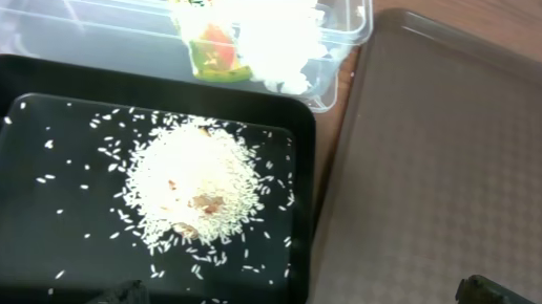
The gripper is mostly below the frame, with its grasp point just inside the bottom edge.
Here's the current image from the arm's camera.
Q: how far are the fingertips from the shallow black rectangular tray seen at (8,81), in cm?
32.8 cm
